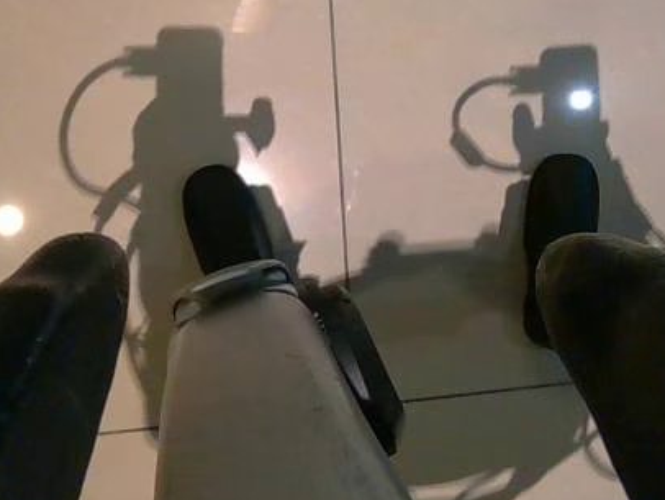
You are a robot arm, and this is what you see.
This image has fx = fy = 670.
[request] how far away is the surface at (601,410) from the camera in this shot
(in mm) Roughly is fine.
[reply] About 93 millimeters
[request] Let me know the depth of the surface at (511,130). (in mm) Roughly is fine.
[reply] About 656 millimeters
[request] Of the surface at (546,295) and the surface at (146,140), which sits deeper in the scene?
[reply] The surface at (146,140)
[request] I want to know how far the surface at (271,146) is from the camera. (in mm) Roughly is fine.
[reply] About 625 millimeters
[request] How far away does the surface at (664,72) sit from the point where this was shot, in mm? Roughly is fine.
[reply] About 669 millimeters
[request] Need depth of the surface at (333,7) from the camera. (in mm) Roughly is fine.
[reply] About 610 millimeters
